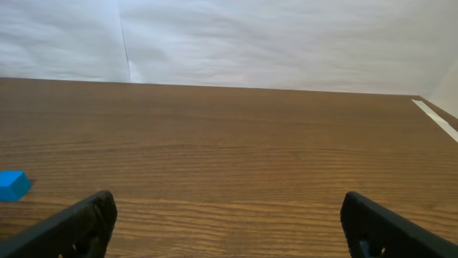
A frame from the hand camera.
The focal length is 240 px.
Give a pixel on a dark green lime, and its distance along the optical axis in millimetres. I don't see the dark green lime anywhere in the frame.
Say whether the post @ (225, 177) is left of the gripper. I can't answer that: there isn't a post in the photo.
